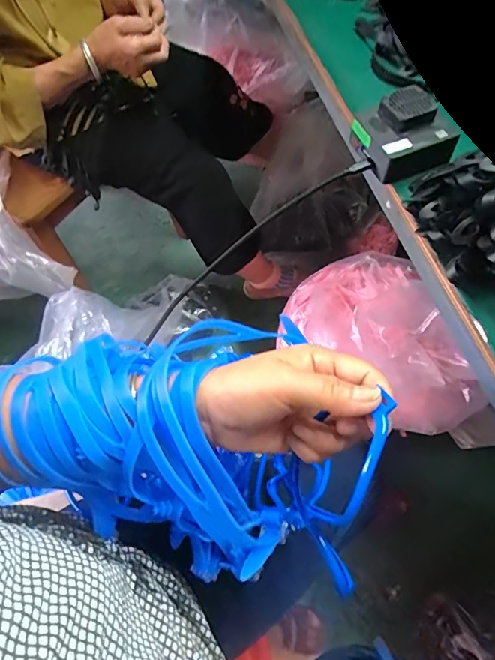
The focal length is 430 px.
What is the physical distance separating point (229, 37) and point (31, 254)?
2.571ft

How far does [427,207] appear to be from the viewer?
0.373 meters

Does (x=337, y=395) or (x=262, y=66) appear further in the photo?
(x=262, y=66)

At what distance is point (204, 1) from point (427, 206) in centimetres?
106.4

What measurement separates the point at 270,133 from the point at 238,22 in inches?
10.67

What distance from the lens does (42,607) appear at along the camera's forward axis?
8.70 inches

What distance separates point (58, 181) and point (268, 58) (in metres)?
0.707

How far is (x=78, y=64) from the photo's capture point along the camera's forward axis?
2.333 ft

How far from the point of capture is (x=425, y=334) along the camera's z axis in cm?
82.8

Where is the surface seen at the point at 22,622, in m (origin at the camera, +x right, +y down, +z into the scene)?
(-0.108, 0.140, 0.208)

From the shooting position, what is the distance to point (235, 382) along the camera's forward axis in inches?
10.13

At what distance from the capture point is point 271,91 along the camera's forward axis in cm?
120.4

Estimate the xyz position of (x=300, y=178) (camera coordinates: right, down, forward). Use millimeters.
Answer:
(144, -411, 1179)

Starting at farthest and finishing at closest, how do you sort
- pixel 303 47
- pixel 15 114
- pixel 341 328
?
pixel 341 328, pixel 15 114, pixel 303 47

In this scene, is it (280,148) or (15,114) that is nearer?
(15,114)

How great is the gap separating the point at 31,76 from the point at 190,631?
80.1 centimetres

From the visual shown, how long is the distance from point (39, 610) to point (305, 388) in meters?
0.176

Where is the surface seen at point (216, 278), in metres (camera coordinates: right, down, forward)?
(-0.084, -0.139, 1.176)

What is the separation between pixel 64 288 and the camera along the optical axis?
883mm

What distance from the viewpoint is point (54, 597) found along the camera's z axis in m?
0.230

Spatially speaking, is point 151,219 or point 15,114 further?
point 151,219

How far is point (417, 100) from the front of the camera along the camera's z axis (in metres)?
0.403

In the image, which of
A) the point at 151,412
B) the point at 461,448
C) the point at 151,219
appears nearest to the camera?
the point at 151,412
